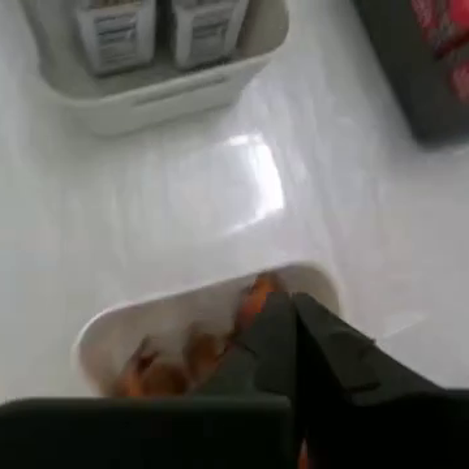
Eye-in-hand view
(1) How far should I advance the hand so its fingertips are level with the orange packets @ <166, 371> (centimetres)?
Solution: 11.7 cm.
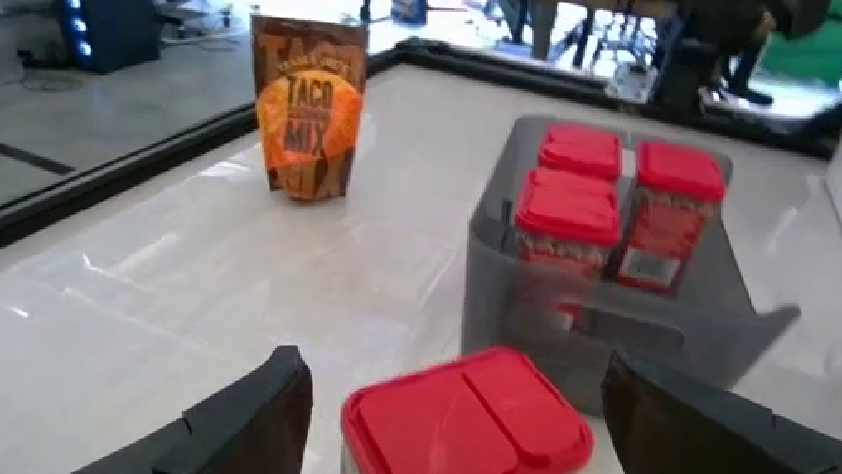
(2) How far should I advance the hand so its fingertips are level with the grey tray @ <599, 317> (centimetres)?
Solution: 12.4 cm.
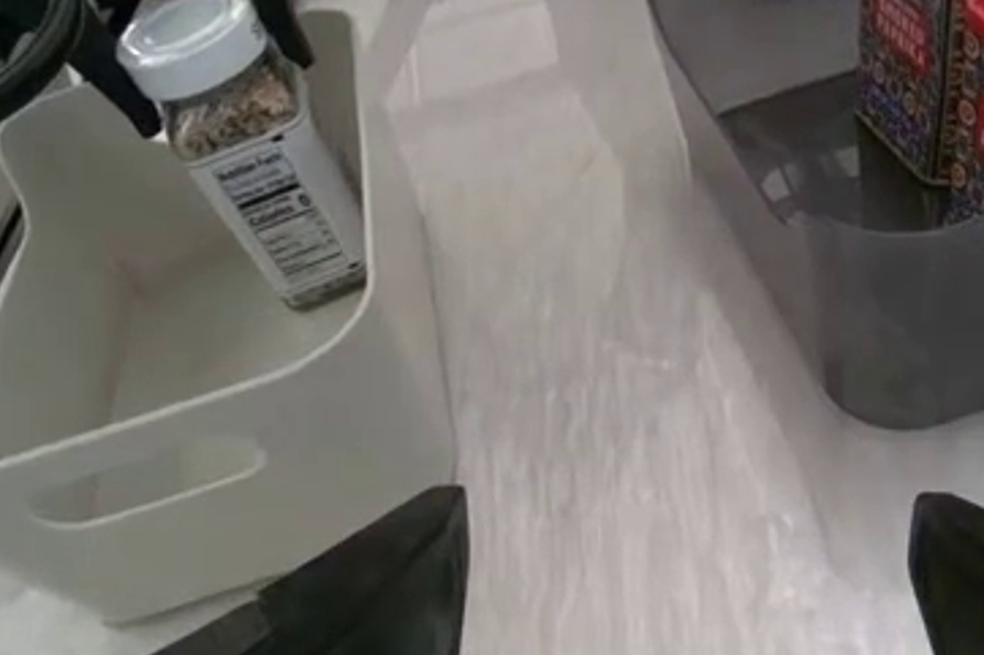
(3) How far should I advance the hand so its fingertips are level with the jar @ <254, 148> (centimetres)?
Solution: 19.9 cm.
